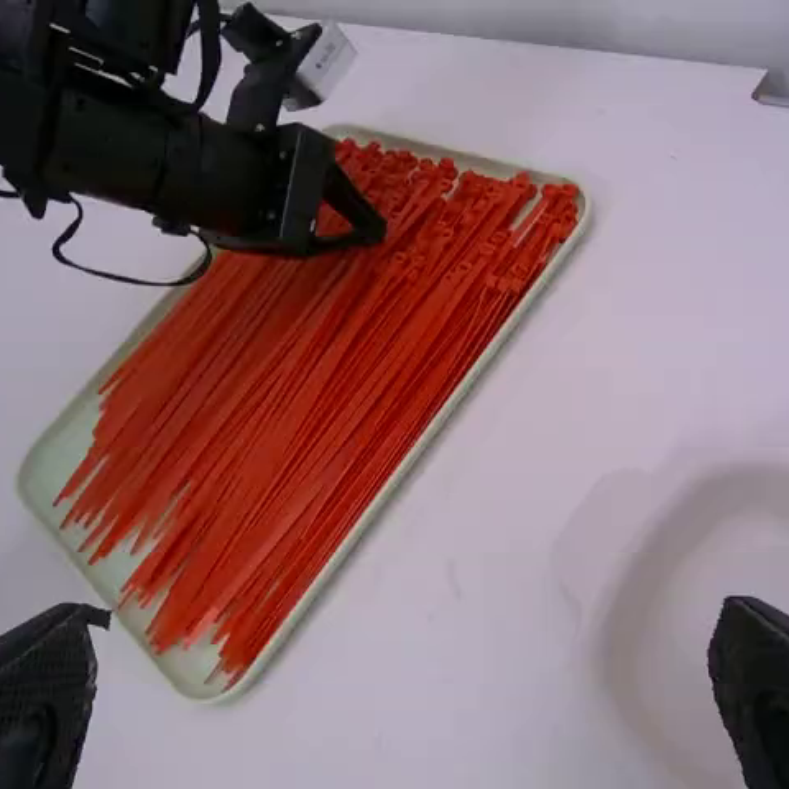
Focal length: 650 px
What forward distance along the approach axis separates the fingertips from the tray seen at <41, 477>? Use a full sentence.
The axial distance from the jaws to the tray seen at <41, 477> is 0.316 m.
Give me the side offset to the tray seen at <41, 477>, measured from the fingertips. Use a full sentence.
The left-right offset of the tray seen at <41, 477> with respect to the end effector is 0.260 m to the left.
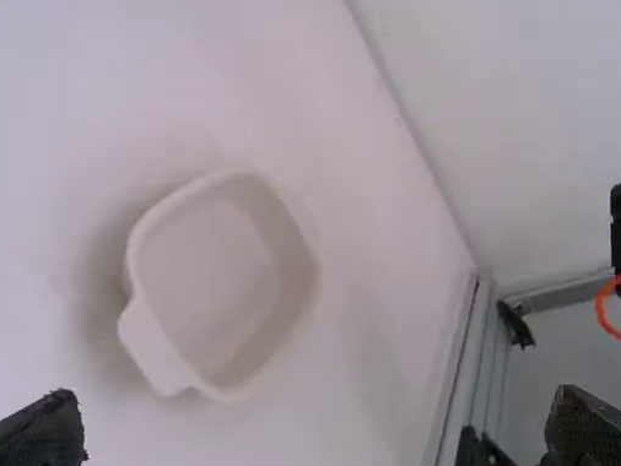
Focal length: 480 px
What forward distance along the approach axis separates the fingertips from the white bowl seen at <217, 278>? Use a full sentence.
The axial distance from the jaws to the white bowl is 0.265 m.
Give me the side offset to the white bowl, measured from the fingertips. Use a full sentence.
The left-right offset of the white bowl with respect to the end effector is 0.078 m to the left.
